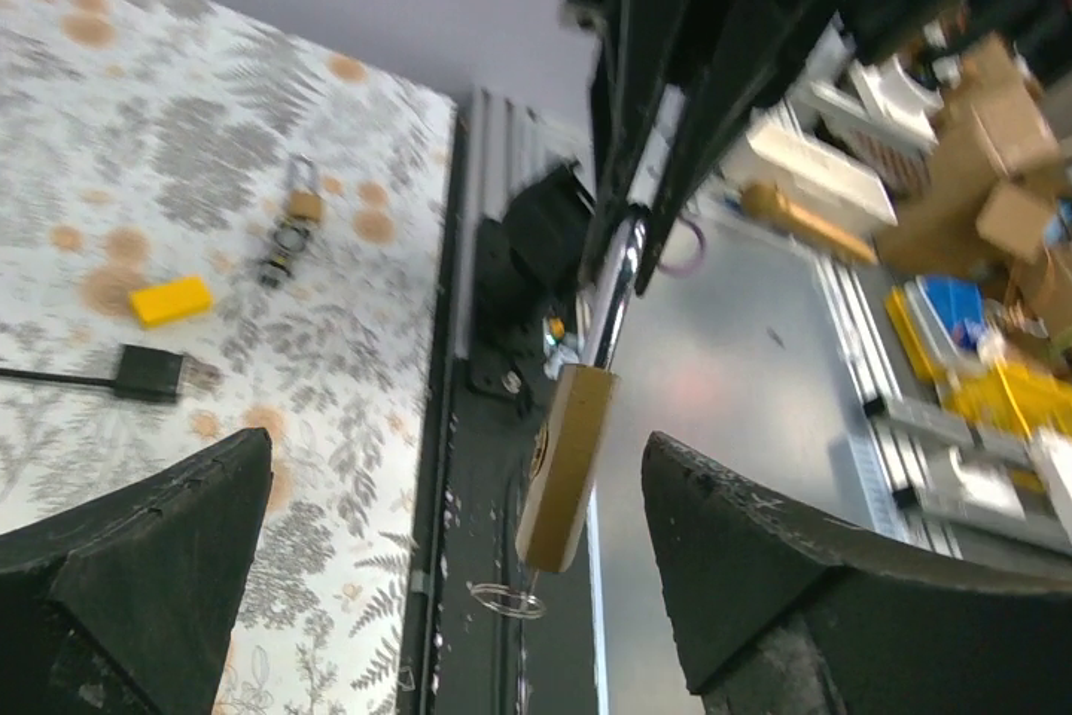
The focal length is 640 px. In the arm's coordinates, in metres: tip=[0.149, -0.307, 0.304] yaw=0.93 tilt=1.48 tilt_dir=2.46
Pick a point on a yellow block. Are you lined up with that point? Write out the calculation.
Yellow block: pixel (170, 301)
Spot straight below the gripper: (270, 656)
Offset right in the image ≈ -0.108 m
Offset up in the image ≈ 0.220 m
Image right, in the arm's axes = (cos(yaw), sin(yaw)) = (cos(0.93), sin(0.93)) = (0.598, 0.802)
Image up, in the arm's axes = (-sin(yaw), cos(yaw)) = (-0.802, 0.598)
Move = offset right × image right + offset up × image up = -0.108 × (0.598, 0.802) + 0.220 × (-0.802, 0.598) = (-0.241, 0.045) m
New position = tip + move = (0.149, -0.307) + (-0.241, 0.045) = (-0.092, -0.262) m
Distance to move = √((-0.241)² + 0.045²) = 0.245 m
Lined up (within 0.02 m)? 0.245 ≥ 0.02, so no
